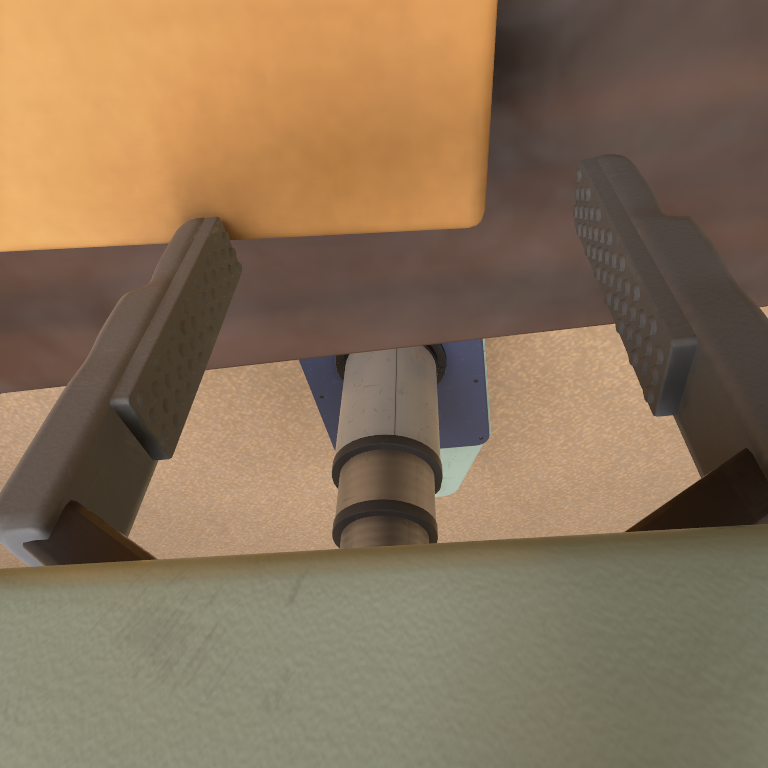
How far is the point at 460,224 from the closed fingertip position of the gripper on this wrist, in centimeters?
1.5

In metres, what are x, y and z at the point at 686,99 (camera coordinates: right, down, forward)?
(0.085, -0.080, 0.155)

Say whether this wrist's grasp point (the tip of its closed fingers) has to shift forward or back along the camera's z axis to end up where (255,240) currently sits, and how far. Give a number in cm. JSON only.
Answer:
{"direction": "forward", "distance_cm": 6.2}

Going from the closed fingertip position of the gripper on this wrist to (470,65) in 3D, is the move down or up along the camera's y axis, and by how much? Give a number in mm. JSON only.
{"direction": "up", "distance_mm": 22}

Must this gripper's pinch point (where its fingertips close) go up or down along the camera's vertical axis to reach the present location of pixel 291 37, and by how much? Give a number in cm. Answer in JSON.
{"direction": "up", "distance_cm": 2.6}

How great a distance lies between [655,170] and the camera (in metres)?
0.169

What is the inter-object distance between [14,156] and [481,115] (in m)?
0.102

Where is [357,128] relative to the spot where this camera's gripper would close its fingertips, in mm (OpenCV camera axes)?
(-8, -15, -15)

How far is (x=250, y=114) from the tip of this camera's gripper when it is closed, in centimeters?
3.8

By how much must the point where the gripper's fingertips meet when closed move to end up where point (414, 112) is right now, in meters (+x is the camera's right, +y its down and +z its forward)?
(0.003, -0.017, -0.017)

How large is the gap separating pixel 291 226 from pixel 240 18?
0.042 metres

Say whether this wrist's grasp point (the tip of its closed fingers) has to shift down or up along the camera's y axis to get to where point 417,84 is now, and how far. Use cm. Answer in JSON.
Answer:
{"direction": "up", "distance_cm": 2.0}

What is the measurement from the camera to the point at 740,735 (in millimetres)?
31

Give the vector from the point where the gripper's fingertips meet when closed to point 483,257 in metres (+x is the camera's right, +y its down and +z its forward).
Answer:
(0.032, -0.006, 0.064)

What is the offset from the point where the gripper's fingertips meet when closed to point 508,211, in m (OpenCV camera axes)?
(0.038, -0.018, 0.051)

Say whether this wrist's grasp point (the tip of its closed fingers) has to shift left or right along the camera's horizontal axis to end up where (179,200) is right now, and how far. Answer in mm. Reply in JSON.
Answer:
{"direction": "left", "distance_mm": 50}

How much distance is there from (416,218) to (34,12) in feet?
0.271

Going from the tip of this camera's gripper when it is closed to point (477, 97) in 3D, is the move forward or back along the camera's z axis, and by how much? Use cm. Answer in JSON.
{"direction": "back", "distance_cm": 1.9}

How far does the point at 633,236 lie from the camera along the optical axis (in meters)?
0.094

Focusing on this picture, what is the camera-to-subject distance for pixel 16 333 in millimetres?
226
